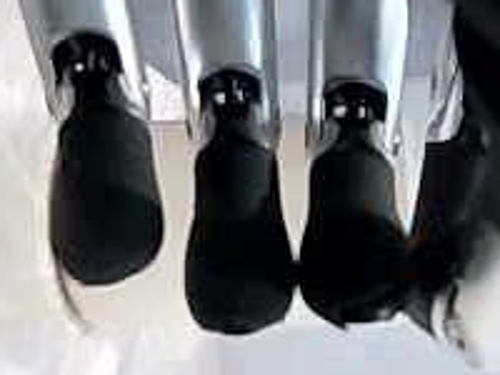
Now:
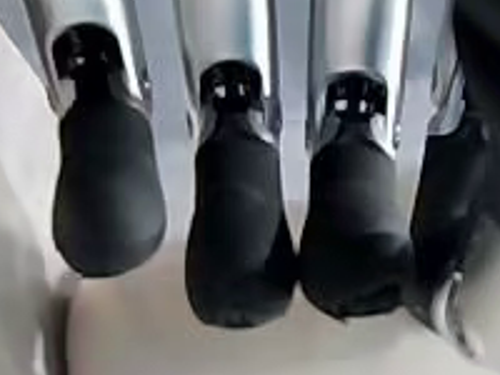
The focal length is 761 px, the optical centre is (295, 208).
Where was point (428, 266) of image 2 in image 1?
on the gripper
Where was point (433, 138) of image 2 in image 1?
on the gripper
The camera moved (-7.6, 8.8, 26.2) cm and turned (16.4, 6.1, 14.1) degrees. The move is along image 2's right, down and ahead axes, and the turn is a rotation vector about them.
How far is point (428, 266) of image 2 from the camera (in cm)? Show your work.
In image 1: it moves with the camera, so can't triangulate
Depth ~ 11.6 cm
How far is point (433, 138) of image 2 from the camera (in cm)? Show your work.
In image 1: it moves with the camera, so can't triangulate
Depth ~ 11.8 cm
